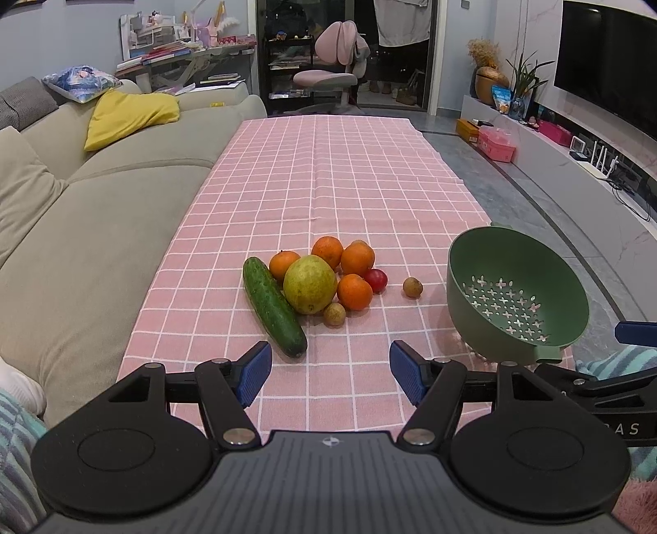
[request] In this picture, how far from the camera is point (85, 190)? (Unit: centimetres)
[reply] 62.8 centimetres
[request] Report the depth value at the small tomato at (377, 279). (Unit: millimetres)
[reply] 382 millimetres
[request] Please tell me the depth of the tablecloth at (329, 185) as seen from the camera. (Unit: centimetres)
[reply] 59.8 centimetres
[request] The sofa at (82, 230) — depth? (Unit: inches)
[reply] 19.2 inches
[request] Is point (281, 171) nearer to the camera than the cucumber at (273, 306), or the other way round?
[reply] The cucumber at (273, 306)
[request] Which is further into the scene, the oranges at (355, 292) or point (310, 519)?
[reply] The oranges at (355, 292)
